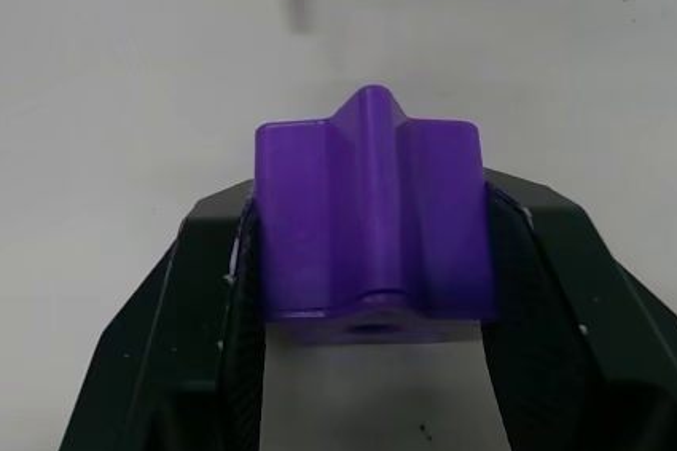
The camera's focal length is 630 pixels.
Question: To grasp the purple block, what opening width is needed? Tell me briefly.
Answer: Around 0.030 meters across.

